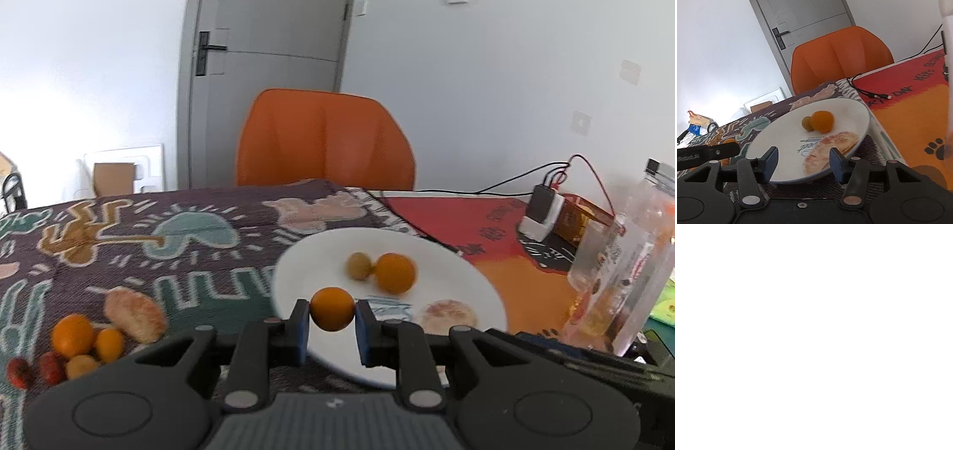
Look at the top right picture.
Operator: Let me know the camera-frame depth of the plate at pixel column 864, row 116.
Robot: around 244 mm
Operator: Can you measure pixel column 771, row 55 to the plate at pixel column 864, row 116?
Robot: around 1591 mm
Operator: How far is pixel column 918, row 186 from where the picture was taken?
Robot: around 60 mm
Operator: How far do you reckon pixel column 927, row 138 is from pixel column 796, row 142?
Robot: around 220 mm
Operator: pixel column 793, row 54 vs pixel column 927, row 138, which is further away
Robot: pixel column 793, row 54
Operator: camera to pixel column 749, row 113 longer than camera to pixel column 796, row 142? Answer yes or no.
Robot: yes
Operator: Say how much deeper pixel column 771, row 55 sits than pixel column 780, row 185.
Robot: around 1415 mm
